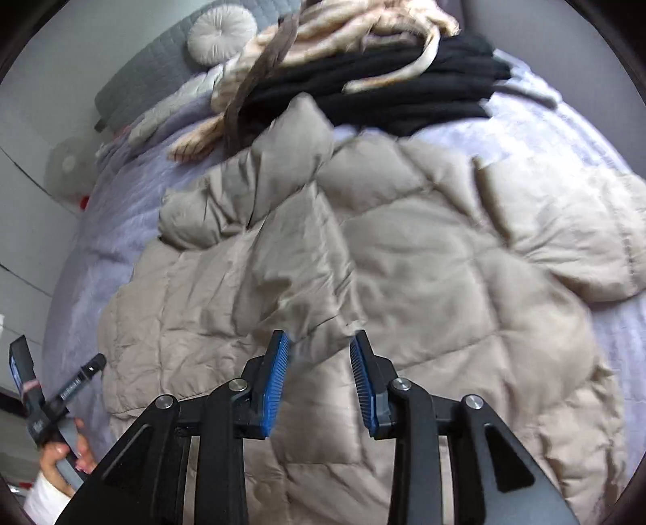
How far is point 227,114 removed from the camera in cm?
28.7

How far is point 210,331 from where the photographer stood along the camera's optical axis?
0.187 metres

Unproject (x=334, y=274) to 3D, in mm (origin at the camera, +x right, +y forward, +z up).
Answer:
(11, 165, 1)

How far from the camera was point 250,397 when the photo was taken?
2.85 inches

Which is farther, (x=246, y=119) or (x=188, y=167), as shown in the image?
(x=188, y=167)

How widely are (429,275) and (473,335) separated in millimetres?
47

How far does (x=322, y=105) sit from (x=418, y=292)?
24.3 cm

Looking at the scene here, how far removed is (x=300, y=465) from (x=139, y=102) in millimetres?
1720

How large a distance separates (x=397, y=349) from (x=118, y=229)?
648 mm

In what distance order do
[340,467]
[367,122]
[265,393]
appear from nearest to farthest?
[265,393] → [340,467] → [367,122]

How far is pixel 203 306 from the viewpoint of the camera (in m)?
0.197

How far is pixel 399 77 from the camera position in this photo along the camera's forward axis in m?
0.203

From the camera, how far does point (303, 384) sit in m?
0.143

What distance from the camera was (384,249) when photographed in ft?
0.528

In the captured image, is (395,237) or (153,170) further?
(153,170)

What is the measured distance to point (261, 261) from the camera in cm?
19.0

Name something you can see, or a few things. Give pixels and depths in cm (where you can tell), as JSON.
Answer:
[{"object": "grey quilted headboard", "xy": [149, 72]}, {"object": "round pale cushion", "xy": [222, 34]}, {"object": "cover", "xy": [105, 225], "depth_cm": 53.5}, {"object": "black garment", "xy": [403, 96], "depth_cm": 21.2}, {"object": "coat", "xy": [403, 263], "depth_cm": 15.3}]

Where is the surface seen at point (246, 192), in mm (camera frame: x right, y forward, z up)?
(-61, 199, 72)
